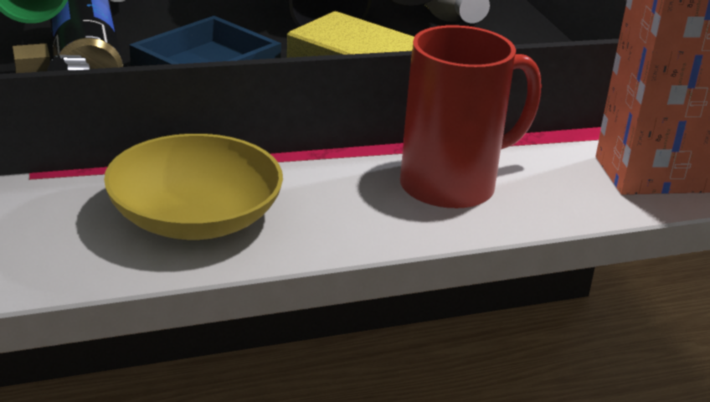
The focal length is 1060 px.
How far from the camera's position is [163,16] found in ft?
3.327

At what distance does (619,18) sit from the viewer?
36.65 inches

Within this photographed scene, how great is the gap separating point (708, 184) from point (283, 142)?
12.58 inches

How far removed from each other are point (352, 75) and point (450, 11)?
0.261 metres

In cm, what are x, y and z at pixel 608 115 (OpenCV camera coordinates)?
(19.2, -6.5, 80.2)

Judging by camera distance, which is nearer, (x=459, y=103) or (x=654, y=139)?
(x=459, y=103)

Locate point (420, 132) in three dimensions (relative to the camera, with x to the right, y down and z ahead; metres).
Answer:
(0.046, -0.047, 0.734)

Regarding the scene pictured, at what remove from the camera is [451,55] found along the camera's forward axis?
0.764m

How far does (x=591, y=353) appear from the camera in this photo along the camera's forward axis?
1.851 metres

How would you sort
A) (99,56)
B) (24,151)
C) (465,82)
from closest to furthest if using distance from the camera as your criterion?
1. (465,82)
2. (24,151)
3. (99,56)

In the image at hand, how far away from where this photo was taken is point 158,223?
66.2 centimetres

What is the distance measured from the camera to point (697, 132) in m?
0.763

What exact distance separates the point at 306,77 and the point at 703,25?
28.0 centimetres

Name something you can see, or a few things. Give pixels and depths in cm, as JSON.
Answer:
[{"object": "bowl", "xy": [193, 185], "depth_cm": 75.0}, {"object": "mug", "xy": [460, 114], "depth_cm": 71.3}]

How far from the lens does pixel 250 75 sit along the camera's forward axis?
76.4 centimetres

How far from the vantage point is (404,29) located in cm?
102.1

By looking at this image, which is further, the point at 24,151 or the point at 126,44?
the point at 126,44

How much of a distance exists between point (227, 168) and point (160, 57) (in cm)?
16.8
